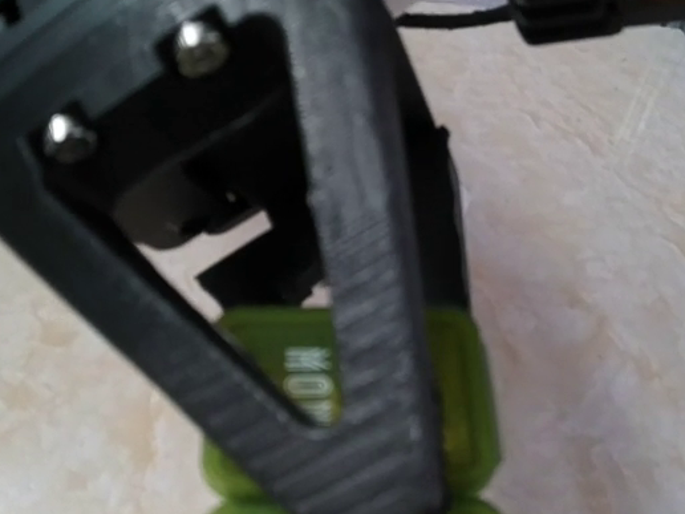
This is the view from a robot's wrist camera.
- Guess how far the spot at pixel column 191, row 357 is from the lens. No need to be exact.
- Approx. 3 inches.
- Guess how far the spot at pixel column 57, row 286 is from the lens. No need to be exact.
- Approx. 3 inches.
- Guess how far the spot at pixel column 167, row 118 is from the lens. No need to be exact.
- Approx. 3 inches.
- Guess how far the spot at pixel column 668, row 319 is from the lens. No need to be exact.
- Approx. 14 inches.
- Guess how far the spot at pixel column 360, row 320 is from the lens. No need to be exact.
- Approx. 3 inches.
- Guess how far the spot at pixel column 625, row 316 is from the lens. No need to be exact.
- Approx. 14 inches.
